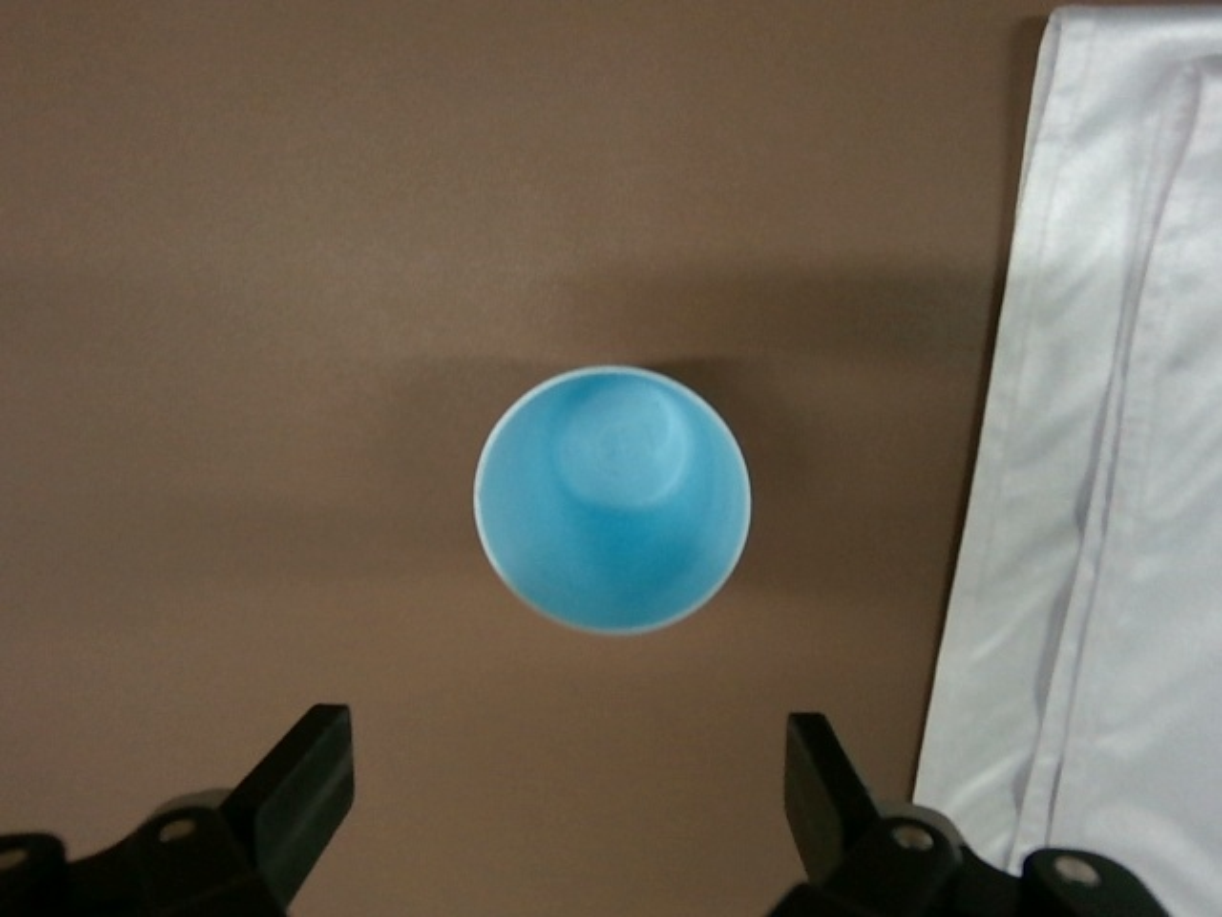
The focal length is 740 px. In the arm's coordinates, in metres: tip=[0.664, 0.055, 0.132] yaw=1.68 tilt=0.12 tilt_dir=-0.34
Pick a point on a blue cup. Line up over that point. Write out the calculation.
Blue cup: at (613, 488)
Going straight down, the gripper lands at: (608, 556)
Error right in the image ≈ 0.003 m
Error up in the image ≈ 0.029 m
Image right, in the arm's axes = (cos(yaw), sin(yaw)) = (cos(1.68), sin(1.68)) = (-0.109, 0.994)
Image up, in the arm's axes = (-sin(yaw), cos(yaw)) = (-0.994, -0.109)
Move = error right * image right + error up * image up = 0.003 * (-0.109, 0.994) + 0.029 * (-0.994, -0.109) = (-0.029, 0.000) m
New position = tip + move = (0.664, 0.055) + (-0.029, 0.000) = (0.635, 0.055) m
Length of the move = sqrt((-0.029)^2 + 0.000^2) = 0.029 m
Lined up before the move (within 0.02 m)? 0.029 >= 0.02, so no
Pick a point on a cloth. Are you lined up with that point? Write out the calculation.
Cloth: at (1075, 721)
Going straight down, the gripper lands at: (608, 556)
Error right in the image ≈ 0.190 m
Error up in the image ≈ -0.071 m
Image right, in the arm's axes = (cos(yaw), sin(yaw)) = (cos(1.68), sin(1.68)) = (-0.109, 0.994)
Image up, in the arm's axes = (-sin(yaw), cos(yaw)) = (-0.994, -0.109)
Move = error right * image right + error up * image up = 0.190 * (-0.109, 0.994) + (-0.071) * (-0.994, -0.109) = (0.050, 0.197) m
New position = tip + move = (0.664, 0.055) + (0.050, 0.197) = (0.714, 0.252) m
Length of the move = sqrt(0.050^2 + 0.197^2) = 0.203 m
Lined up (within 0.02 m)? 0.203 >= 0.02, so no
